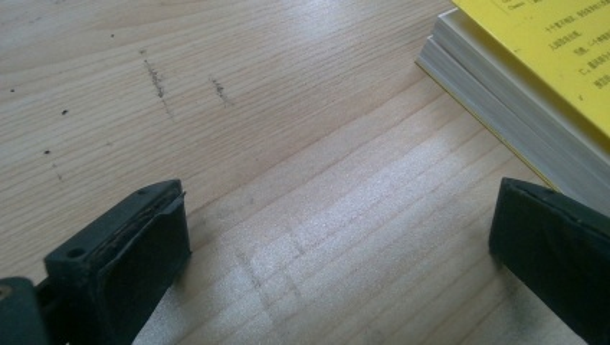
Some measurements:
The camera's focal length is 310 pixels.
The point at (x=356, y=279) — depth? (Unit: inches) Roughly is fine. Write numbers in words. Four inches
Depth reading at the point at (x=524, y=239)? (Unit: inches) Roughly is fine. Write numbers in words. Three inches
Can you measure the point at (x=28, y=19) to the point at (x=415, y=167)? (Unit: inches) Roughly is fine. Write numbers in words. Seven inches
Please estimate how far the point at (x=524, y=239) lies from the point at (x=312, y=115). (Unit: inches) Roughly is fine. Write numbers in words. Three inches
What's the length of the vector from the point at (x=443, y=22) to the point at (x=590, y=312)? (Unit: inches) Roughly is fine. Write numbers in words. Four inches
what depth is the point at (x=415, y=167) at
(Unit: inches) Roughly is fine. Write numbers in words. Four inches
Find the distance between the point at (x=443, y=22) and the camera. (Unit: inches) Roughly is fine. Write numbers in words. Four inches
